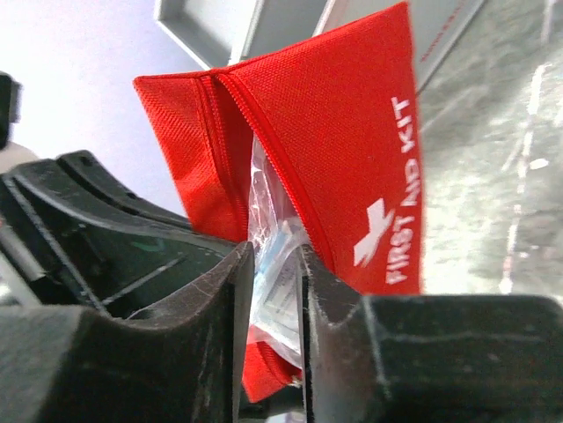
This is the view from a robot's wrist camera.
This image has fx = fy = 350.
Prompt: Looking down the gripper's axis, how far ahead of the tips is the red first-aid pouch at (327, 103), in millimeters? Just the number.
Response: 40

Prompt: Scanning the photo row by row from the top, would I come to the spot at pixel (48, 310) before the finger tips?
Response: no

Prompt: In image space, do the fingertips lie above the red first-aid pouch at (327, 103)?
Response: no

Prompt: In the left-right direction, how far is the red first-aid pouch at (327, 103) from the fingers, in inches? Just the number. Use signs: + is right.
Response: 0.7

